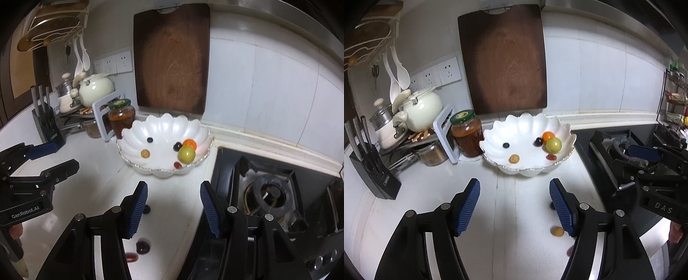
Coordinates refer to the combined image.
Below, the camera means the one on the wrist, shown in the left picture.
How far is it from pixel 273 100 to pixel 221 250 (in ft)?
1.45

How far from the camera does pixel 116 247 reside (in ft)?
0.15

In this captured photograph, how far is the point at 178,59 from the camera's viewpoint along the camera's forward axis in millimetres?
345

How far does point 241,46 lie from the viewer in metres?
0.27

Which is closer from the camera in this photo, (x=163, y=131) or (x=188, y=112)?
(x=188, y=112)

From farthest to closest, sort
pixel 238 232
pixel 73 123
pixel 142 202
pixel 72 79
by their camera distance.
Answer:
pixel 73 123, pixel 72 79, pixel 142 202, pixel 238 232

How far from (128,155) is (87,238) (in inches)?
12.80

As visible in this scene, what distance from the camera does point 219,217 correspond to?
0.229 ft

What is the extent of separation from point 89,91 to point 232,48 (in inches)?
20.29

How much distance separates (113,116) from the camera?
0.41 m

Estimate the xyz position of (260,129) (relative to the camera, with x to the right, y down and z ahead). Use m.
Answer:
(0.309, -0.067, 0.402)

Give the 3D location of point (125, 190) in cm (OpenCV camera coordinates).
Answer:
(-12.4, 10.8, 31.1)

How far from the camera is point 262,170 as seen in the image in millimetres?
287

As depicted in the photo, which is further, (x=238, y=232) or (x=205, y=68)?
(x=205, y=68)

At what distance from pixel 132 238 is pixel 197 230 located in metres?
0.13

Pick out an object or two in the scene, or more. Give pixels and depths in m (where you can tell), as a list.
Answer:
- gas stove (269, 194): 0.228 m
- blueberry (146, 209)
- white scalloped bowl (137, 134): 0.450 m
- red fruit (132, 256): 0.173 m
- dark red grape (143, 247): 0.186 m

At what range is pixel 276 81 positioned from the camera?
0.28m

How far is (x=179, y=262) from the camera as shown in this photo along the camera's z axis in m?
0.18
